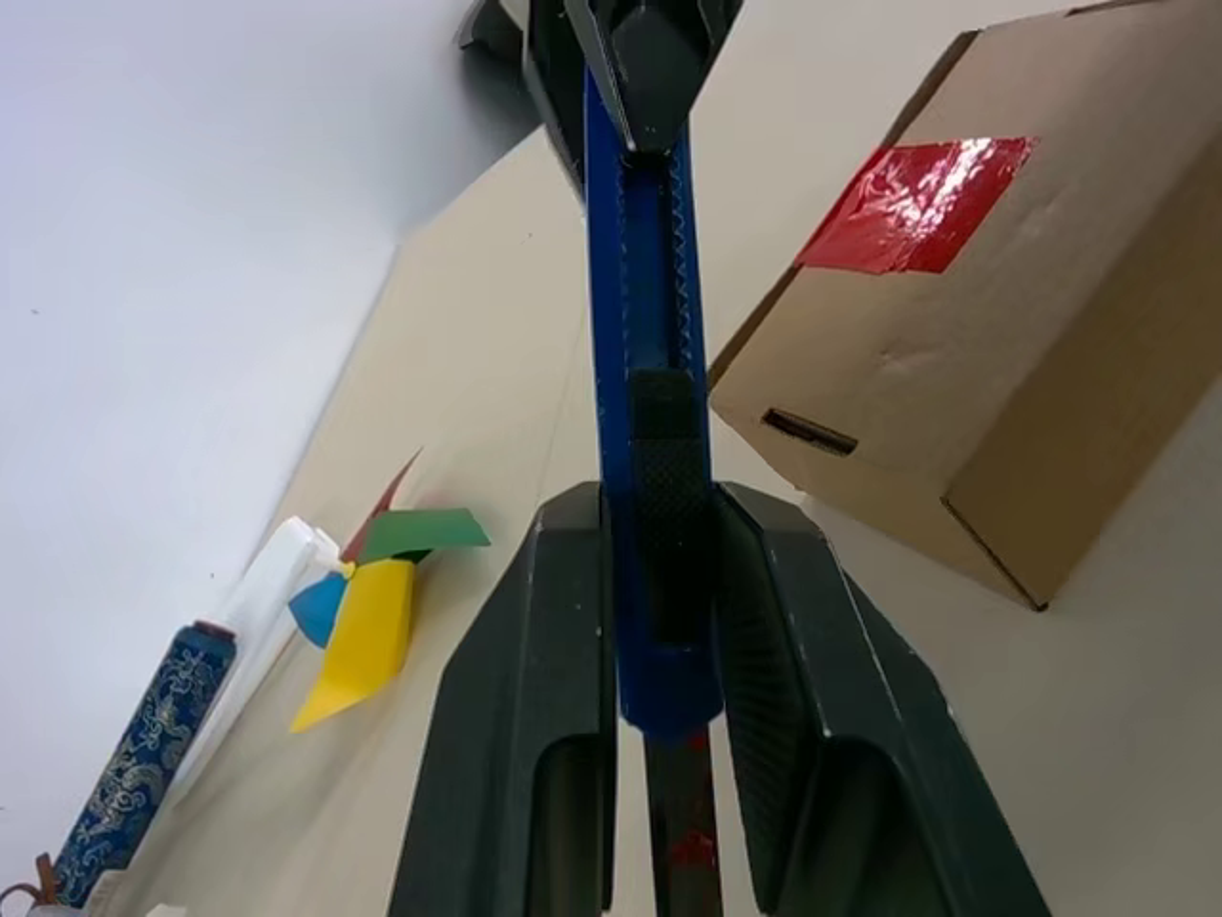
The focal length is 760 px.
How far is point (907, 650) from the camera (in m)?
0.067
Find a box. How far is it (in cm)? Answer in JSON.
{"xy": [986, 342], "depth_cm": 15.1}
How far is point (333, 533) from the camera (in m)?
0.551
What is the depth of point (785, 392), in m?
0.183
